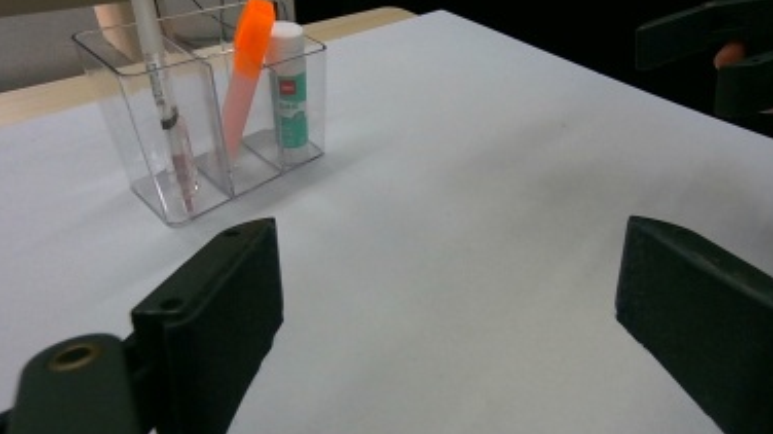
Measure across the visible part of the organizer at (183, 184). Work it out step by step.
Actual span ≈ 13.4 cm
Edges: (112, 136), (323, 53)
Apparent span = sqrt((323 - 112)^2 + (136 - 53)^2) = 227 px
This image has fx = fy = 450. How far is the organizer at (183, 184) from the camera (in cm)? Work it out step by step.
Depth = focal length * actual span / apparent span = 450 * 13.4 / 227 = 26.6 cm
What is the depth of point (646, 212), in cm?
35.0
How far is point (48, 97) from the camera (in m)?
0.402
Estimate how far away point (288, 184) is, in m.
0.322
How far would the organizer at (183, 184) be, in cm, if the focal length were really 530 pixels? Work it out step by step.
Depth = focal length * actual span / apparent span = 530 * 13.4 / 227 = 31.3 cm
